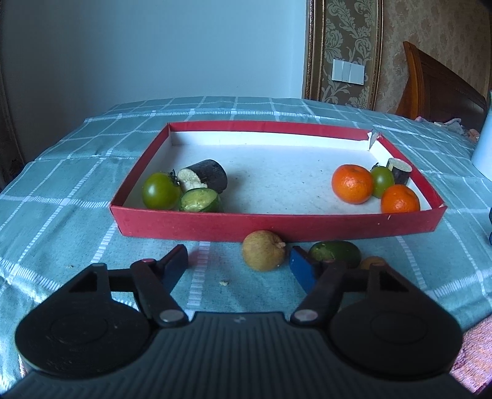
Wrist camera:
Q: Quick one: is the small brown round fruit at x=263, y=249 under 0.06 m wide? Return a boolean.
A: true
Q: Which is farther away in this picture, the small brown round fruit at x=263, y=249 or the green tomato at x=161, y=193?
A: the green tomato
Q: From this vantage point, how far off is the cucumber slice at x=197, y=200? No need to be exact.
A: 17 cm
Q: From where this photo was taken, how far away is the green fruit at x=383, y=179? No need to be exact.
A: 21 cm
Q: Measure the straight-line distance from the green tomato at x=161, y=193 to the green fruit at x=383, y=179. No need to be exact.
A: 22 cm
